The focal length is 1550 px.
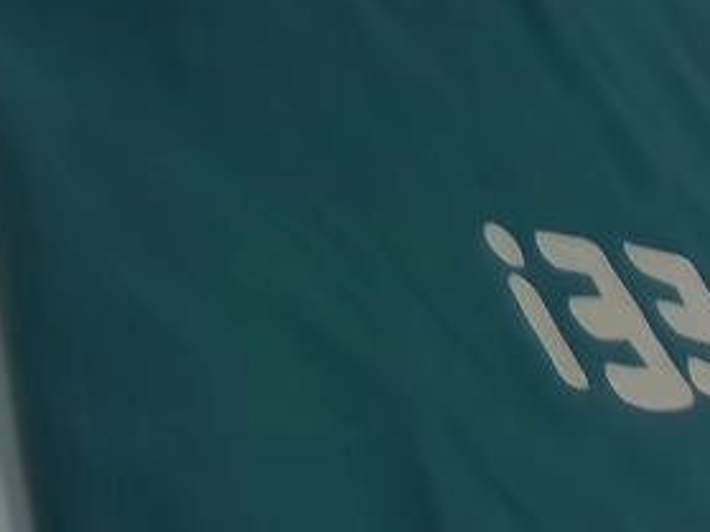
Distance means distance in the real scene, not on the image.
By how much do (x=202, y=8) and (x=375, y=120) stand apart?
53mm

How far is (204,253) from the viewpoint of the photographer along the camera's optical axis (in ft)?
1.010

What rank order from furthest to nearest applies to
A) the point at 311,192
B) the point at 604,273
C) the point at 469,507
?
the point at 604,273
the point at 311,192
the point at 469,507

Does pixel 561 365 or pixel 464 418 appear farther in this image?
pixel 561 365

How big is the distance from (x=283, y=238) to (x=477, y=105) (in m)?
0.122

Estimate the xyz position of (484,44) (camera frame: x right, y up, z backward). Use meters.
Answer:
(0.038, 0.065, -0.465)

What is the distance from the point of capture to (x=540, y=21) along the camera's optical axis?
19.88 inches

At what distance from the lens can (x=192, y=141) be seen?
1.092ft

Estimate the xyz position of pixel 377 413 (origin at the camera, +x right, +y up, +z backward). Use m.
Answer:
(0.005, -0.030, -0.310)

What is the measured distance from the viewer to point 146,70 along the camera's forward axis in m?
0.339

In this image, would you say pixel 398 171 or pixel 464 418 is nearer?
pixel 464 418

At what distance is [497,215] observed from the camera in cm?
40.1

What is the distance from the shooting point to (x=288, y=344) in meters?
0.306

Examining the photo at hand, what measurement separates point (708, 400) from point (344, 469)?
0.150m

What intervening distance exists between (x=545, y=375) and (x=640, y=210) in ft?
0.366

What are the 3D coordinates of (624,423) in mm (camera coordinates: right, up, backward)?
(64, -38, -373)

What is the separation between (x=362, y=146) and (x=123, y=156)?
8.4 centimetres

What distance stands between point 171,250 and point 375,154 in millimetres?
92

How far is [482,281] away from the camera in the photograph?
1.225 ft

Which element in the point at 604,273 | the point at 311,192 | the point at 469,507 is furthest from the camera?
the point at 604,273

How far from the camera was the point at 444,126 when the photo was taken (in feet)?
1.359

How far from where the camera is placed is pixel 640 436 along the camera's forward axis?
374 millimetres

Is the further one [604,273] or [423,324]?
[604,273]
